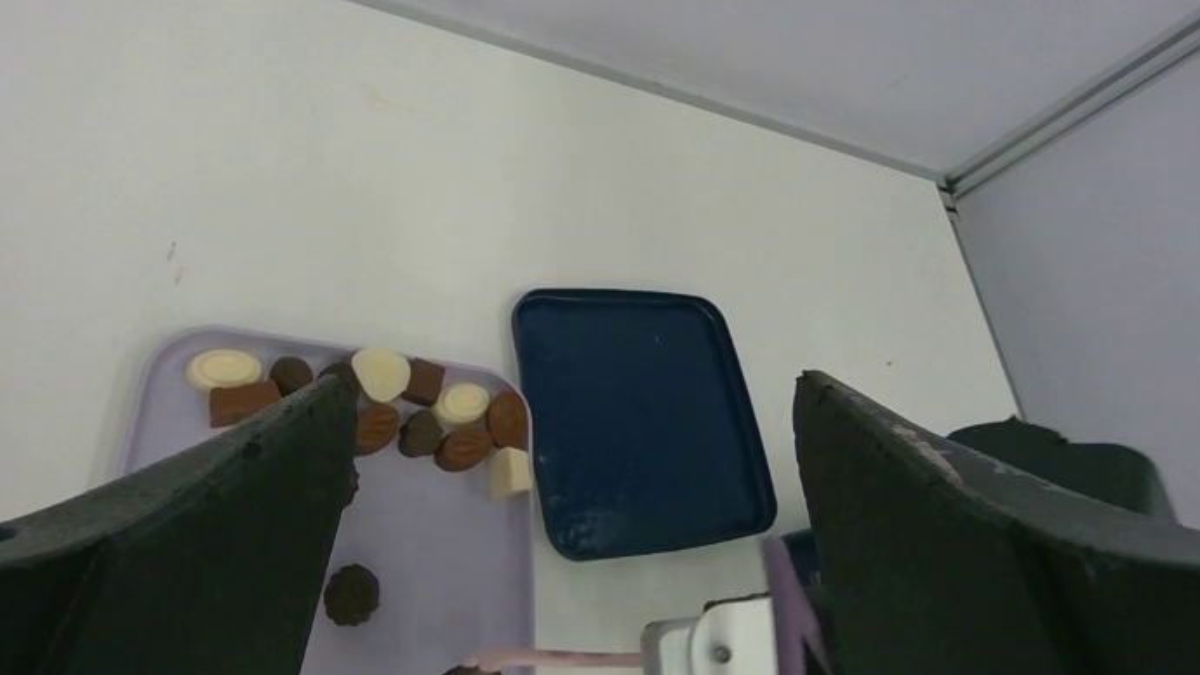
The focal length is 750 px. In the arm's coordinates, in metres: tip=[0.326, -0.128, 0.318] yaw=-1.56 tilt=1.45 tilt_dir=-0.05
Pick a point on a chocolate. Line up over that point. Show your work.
Chocolate: at (420, 441)
Where the gripper would land: (300, 609)
Error right in the picture ≈ 0.047 m
Error up in the picture ≈ 0.092 m
Picture right, in the arm's axes = (cos(yaw), sin(yaw)) = (cos(-1.56), sin(-1.56)) = (0.011, -1.000)
Picture up, in the arm's axes = (-sin(yaw), cos(yaw)) = (1.000, 0.011)
Move = error right · picture right + error up · picture up = 0.047 · (0.011, -1.000) + 0.092 · (1.000, 0.011) = (0.093, -0.046) m
Goal = tip + move = (0.326, -0.128) + (0.093, -0.046) = (0.419, -0.174) m
Length of the move = √(0.093² + (-0.046)²) = 0.104 m
Lined up before moving (within 0.02 m)? 0.104 ≥ 0.02, so no
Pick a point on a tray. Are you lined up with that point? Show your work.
Tray: at (649, 449)
Where the gripper would land: (300, 609)
Error right in the picture ≈ 0.212 m
Error up in the picture ≈ 0.119 m
Picture right, in the arm's axes = (cos(yaw), sin(yaw)) = (cos(-1.56), sin(-1.56)) = (0.011, -1.000)
Picture up, in the arm's axes = (-sin(yaw), cos(yaw)) = (1.000, 0.011)
Move = error right · picture right + error up · picture up = 0.212 · (0.011, -1.000) + 0.119 · (1.000, 0.011) = (0.121, -0.211) m
Goal = tip + move = (0.326, -0.128) + (0.121, -0.211) = (0.447, -0.339) m
Length of the move = √(0.121² + (-0.211)²) = 0.243 m
Lined up (within 0.02 m)? 0.243 ≥ 0.02, so no
